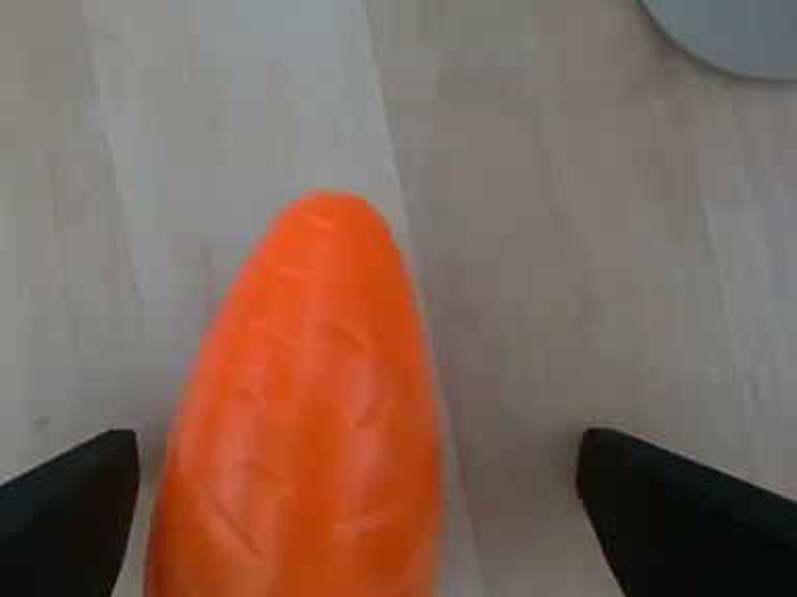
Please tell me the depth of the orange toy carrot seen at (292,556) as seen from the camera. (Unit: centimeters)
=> 8.1 cm
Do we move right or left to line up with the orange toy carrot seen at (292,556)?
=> Left
